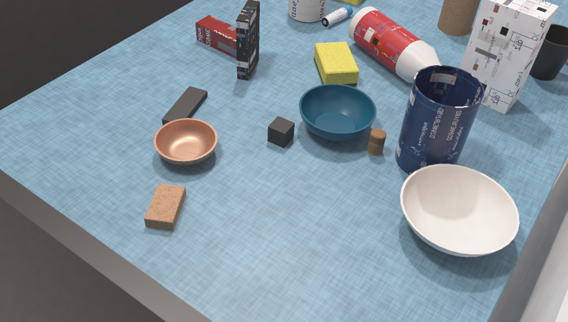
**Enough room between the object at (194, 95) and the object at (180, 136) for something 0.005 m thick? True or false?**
True

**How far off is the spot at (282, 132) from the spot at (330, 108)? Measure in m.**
0.115

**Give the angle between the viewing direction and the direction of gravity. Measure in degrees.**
45

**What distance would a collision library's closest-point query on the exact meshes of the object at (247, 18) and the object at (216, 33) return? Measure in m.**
0.009

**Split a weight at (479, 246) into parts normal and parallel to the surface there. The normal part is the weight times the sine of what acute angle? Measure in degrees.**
54

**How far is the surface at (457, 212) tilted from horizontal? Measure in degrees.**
0

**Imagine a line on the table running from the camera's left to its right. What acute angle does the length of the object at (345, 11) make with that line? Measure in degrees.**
45

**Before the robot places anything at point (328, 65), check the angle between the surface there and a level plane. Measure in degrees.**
1

